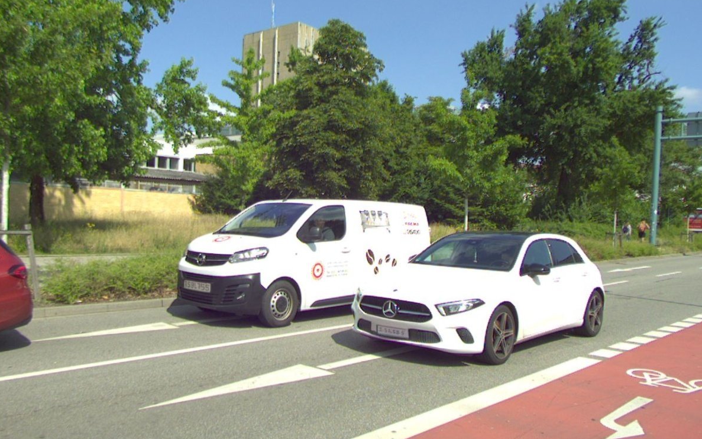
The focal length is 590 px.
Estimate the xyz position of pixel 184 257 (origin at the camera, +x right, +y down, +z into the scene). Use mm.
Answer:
(-2547, 568, 8743)

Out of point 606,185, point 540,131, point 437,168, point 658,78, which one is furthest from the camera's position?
point 540,131

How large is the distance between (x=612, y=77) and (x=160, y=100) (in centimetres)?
3621

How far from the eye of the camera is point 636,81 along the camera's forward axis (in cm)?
4869

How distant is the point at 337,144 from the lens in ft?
101

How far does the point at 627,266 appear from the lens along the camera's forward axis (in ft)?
77.9

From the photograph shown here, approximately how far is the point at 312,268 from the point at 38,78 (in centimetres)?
530

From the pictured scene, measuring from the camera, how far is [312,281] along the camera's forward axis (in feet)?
28.8

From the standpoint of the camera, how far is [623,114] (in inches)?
1806

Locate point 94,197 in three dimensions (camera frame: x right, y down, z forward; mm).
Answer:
(-13789, -1140, 30111)

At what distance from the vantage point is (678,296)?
46.2ft

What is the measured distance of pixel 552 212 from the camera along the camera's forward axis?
1898 inches

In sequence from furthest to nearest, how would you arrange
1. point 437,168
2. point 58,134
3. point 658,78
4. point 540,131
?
point 540,131
point 658,78
point 437,168
point 58,134

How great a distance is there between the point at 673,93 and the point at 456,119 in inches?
1231

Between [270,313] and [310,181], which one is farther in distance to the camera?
[310,181]

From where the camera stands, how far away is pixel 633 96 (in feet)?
146

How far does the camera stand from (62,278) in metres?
8.83

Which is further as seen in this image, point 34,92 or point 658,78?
point 658,78

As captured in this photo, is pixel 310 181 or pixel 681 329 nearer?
pixel 681 329

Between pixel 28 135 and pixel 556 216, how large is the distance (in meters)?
42.0

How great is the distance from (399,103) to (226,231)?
3320 cm

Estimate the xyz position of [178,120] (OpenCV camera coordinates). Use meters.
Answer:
(-6.49, -3.56, 21.42)

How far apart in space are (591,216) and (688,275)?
2704cm
